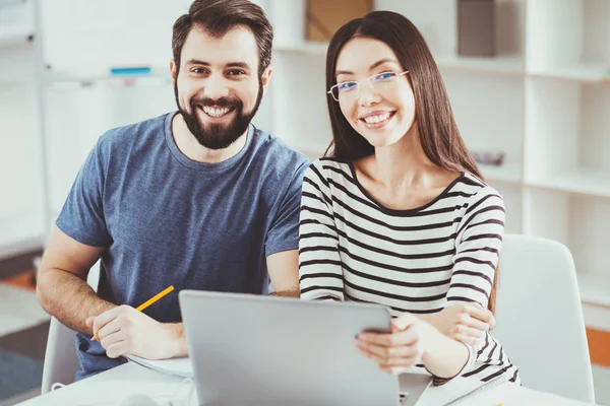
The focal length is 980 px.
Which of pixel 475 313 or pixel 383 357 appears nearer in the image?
pixel 383 357

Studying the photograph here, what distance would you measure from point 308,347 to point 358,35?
0.59m

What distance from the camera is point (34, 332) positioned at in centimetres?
361

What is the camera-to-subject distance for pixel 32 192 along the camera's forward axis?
14.7 feet

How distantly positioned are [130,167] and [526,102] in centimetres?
179

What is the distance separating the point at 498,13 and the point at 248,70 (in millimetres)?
1930

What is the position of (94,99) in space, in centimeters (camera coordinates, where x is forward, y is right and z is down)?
(376, -81, -40)

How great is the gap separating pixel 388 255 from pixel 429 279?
0.26 ft

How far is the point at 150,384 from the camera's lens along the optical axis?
1.57m

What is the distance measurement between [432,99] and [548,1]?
1.77 meters

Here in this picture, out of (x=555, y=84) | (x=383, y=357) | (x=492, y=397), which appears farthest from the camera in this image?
(x=555, y=84)

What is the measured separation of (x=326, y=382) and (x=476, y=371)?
1.22ft

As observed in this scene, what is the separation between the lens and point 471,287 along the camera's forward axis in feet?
5.02

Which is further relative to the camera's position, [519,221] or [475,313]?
[519,221]

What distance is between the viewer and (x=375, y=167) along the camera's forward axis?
1.71 m

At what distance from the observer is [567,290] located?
1.68 m

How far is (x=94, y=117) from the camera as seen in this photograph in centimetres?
375

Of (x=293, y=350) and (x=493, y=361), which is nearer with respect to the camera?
(x=293, y=350)

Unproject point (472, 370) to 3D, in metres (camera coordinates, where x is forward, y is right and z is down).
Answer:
(1.58, 0.27, 0.27)

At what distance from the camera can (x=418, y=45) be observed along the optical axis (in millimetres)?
1606

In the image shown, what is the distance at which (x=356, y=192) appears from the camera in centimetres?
169

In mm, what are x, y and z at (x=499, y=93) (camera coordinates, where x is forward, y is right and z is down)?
(3590, 715, -401)

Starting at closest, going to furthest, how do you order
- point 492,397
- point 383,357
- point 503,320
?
point 383,357 < point 492,397 < point 503,320
